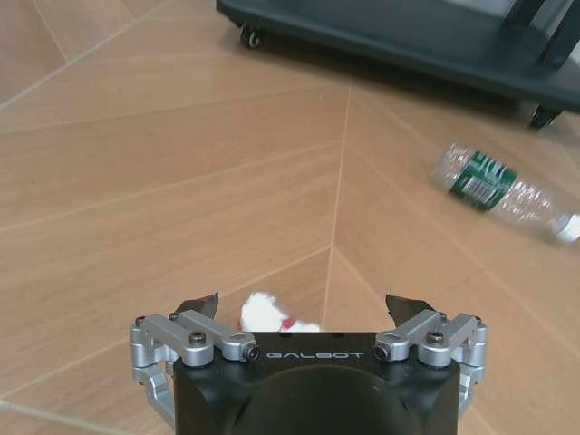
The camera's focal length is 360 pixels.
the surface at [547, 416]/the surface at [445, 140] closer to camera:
surface at [547, 416]
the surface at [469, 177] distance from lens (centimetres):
42
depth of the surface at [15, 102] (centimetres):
41
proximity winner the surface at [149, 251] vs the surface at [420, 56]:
surface at [149, 251]
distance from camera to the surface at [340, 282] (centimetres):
33
